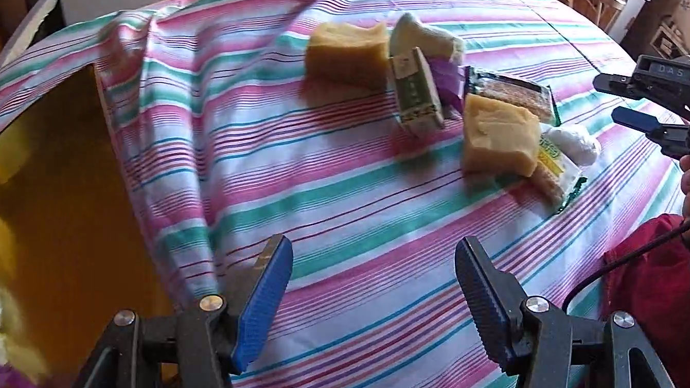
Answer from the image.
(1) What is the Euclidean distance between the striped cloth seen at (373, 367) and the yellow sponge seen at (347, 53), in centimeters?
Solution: 24.2 centimeters
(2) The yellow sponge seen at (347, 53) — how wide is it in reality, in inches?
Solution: 2.9 inches
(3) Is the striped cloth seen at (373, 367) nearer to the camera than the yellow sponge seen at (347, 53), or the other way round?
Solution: the striped cloth
